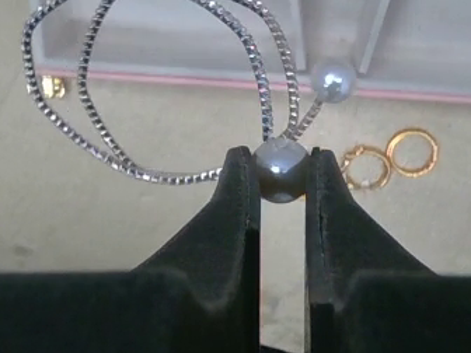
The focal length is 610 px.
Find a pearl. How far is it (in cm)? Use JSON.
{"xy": [282, 156], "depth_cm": 13.3}
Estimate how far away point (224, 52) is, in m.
0.248
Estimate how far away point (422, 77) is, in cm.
24.2
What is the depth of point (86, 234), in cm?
28.1
